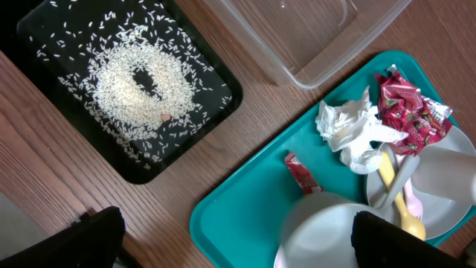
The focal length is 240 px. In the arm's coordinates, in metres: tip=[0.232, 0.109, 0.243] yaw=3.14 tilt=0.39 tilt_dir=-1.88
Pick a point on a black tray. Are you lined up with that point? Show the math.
Black tray: at (18, 48)
Where the gripper would land: (216, 142)
Offset right in the picture ≈ -0.248 m
Offset up in the picture ≈ 0.122 m
Picture right, in the arm's axes = (cos(yaw), sin(yaw)) = (cos(3.14), sin(3.14)) = (-1.000, 0.002)
Picture up, in the arm's axes = (-sin(yaw), cos(yaw)) = (-0.002, -1.000)
Move = offset right · picture right + offset up · picture up = -0.248 · (-1.000, 0.002) + 0.122 · (-0.002, -1.000) = (0.248, -0.122) m
Goal = tip + move = (0.232, 0.109) + (0.248, -0.122) = (0.480, -0.013) m
Distance to move = √(0.248² + (-0.122)²) = 0.276 m
Lined up (within 0.02 m)? 0.276 ≥ 0.02, so no
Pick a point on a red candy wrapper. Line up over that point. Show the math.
Red candy wrapper: at (301, 174)
Where the gripper would land: (216, 142)
Offset right in the picture ≈ 0.120 m
Offset up in the picture ≈ -0.044 m
Picture right, in the arm's axes = (cos(yaw), sin(yaw)) = (cos(3.14), sin(3.14)) = (-1.000, 0.002)
Picture up, in the arm's axes = (-sin(yaw), cos(yaw)) = (-0.002, -1.000)
Move = offset right · picture right + offset up · picture up = 0.120 · (-1.000, 0.002) + (-0.044) · (-0.002, -1.000) = (-0.120, 0.044) m
Goal = tip + move = (0.232, 0.109) + (-0.120, 0.044) = (0.112, 0.153) m
Distance to move = √((-0.120)² + 0.044²) = 0.128 m
Lined up before the move (within 0.02 m)? 0.128 ≥ 0.02, so no
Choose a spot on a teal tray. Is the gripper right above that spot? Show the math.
Teal tray: at (239, 215)
Where the gripper would land: (216, 142)
Offset right in the picture ≈ 0.033 m
Offset up in the picture ≈ -0.108 m
Picture right, in the arm's axes = (cos(yaw), sin(yaw)) = (cos(3.14), sin(3.14)) = (-1.000, 0.002)
Picture up, in the arm's axes = (-sin(yaw), cos(yaw)) = (-0.002, -1.000)
Move = offset right · picture right + offset up · picture up = 0.033 · (-1.000, 0.002) + (-0.108) · (-0.002, -1.000) = (-0.033, 0.108) m
Goal = tip + move = (0.232, 0.109) + (-0.033, 0.108) = (0.199, 0.217) m
Distance to move = √((-0.033)² + 0.108²) = 0.113 m
Lined up (within 0.02 m)? 0.113 ≥ 0.02, so no
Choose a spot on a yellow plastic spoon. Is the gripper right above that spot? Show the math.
Yellow plastic spoon: at (412, 224)
Where the gripper would land: (216, 142)
Offset right in the picture ≈ 0.292 m
Offset up in the picture ≈ -0.122 m
Picture right, in the arm's axes = (cos(yaw), sin(yaw)) = (cos(3.14), sin(3.14)) = (-1.000, 0.002)
Picture up, in the arm's axes = (-sin(yaw), cos(yaw)) = (-0.002, -1.000)
Move = offset right · picture right + offset up · picture up = 0.292 · (-1.000, 0.002) + (-0.122) · (-0.002, -1.000) = (-0.292, 0.123) m
Goal = tip + move = (0.232, 0.109) + (-0.292, 0.123) = (-0.060, 0.232) m
Distance to move = √((-0.292)² + 0.123²) = 0.317 m
Lined up (within 0.02 m)? 0.317 ≥ 0.02, so no
